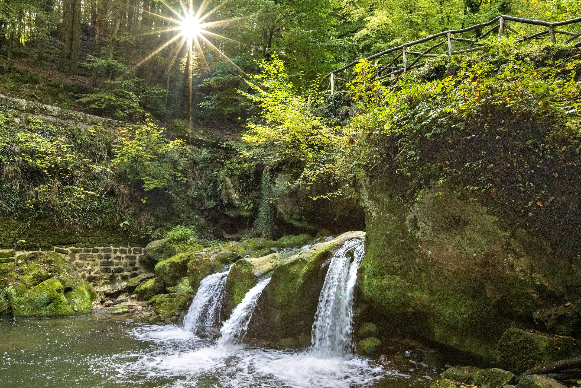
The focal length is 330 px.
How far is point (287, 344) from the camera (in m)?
5.719
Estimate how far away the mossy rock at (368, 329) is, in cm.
530.5
